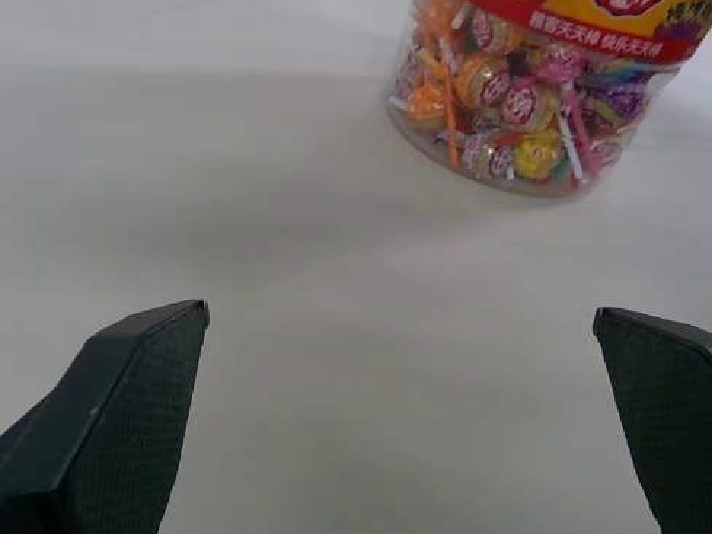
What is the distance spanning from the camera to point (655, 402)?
0.081 metres

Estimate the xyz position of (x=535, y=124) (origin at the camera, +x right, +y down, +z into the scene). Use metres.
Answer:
(0.081, -0.064, 0.260)

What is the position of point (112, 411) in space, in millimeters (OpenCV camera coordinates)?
(-27, 16, 64)

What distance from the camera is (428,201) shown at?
25.7cm

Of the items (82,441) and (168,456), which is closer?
(82,441)

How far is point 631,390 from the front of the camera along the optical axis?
0.290ft

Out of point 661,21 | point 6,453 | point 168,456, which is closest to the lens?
point 6,453

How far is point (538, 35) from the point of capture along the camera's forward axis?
0.235 m

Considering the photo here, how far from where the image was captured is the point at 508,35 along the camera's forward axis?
0.791ft

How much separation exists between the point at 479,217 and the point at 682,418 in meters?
0.187

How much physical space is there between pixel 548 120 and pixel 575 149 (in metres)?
0.022

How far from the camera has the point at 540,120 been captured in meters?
0.259

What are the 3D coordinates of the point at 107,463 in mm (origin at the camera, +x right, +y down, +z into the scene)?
(-28, 22, 63)

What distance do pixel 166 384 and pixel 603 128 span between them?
242 mm

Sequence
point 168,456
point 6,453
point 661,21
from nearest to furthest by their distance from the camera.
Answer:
point 6,453 < point 168,456 < point 661,21

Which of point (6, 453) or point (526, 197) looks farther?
point (526, 197)

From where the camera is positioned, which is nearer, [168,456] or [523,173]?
[168,456]

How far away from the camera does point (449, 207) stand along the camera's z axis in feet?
0.845

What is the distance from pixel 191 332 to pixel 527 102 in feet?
0.686

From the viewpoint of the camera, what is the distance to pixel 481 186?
0.909 ft

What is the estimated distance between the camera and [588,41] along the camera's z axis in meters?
0.229

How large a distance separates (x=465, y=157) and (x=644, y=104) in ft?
0.274
